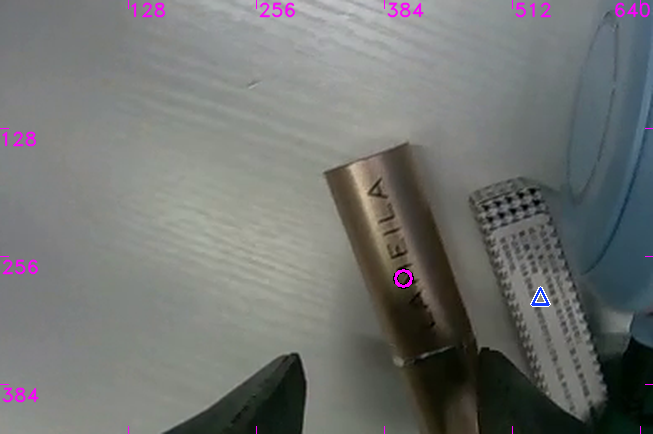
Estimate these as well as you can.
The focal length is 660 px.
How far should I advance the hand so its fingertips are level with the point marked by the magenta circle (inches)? 0.7 inches.
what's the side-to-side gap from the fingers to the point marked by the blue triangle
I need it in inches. 1.4 inches to the right or so.
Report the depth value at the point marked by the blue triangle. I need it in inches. Roughly 6.4 inches from the viewpoint.
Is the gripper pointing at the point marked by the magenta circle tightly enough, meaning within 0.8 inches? yes
